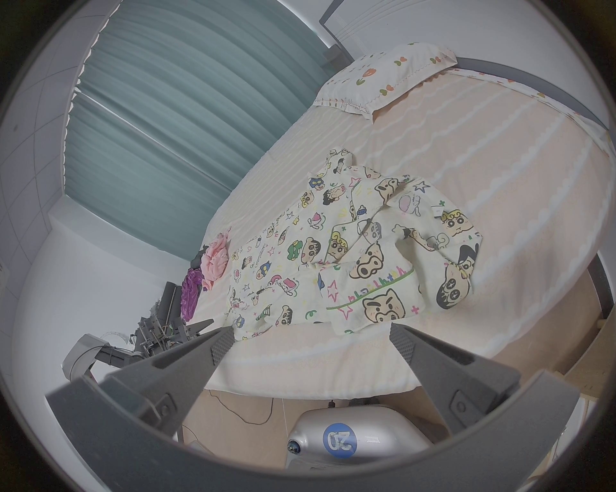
nearer item, pixel (x=213, y=159) vs pixel (x=163, y=286) - Pixel (x=213, y=159)
pixel (x=216, y=275) camera range - 642mm
closer: pixel (x=225, y=259) or pixel (x=317, y=273) - Pixel (x=317, y=273)
pixel (x=175, y=148) distance to camera - 1216mm
lens-to-pixel (x=313, y=400) distance - 215mm
